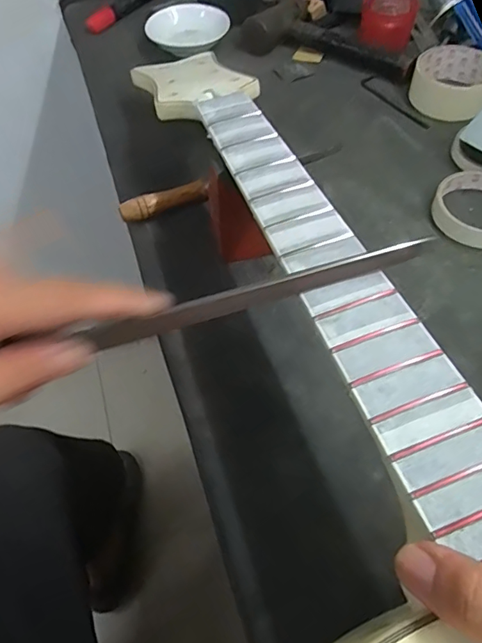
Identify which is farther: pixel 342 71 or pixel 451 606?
pixel 342 71

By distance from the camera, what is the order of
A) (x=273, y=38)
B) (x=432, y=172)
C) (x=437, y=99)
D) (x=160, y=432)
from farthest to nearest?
(x=160, y=432), (x=273, y=38), (x=437, y=99), (x=432, y=172)

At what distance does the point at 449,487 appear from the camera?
20.5cm

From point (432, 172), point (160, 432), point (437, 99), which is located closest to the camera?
point (432, 172)

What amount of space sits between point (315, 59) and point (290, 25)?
0.05 m

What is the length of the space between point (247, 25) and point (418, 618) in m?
0.64

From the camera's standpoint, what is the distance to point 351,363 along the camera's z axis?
0.797 ft

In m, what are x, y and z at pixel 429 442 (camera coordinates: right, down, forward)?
(0.084, 0.054, 0.216)

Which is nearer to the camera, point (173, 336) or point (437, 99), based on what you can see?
point (173, 336)

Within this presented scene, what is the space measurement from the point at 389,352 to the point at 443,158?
348mm

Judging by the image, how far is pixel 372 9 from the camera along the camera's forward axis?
0.58 m

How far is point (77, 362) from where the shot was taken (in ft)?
0.82

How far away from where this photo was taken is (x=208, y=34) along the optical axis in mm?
623

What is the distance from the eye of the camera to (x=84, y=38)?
0.67 m

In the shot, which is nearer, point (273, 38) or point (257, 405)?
point (257, 405)

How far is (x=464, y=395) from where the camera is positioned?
228mm

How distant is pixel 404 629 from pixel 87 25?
29.51 inches

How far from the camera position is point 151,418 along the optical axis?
1.12 metres

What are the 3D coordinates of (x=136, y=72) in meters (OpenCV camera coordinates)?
(-0.114, -0.271, 0.532)

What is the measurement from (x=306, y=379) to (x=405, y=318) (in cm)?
12.2

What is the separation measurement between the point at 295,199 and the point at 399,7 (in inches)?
16.63

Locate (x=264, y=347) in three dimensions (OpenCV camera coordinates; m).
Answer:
(0.018, 0.020, 0.379)

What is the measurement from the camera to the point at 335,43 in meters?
0.60
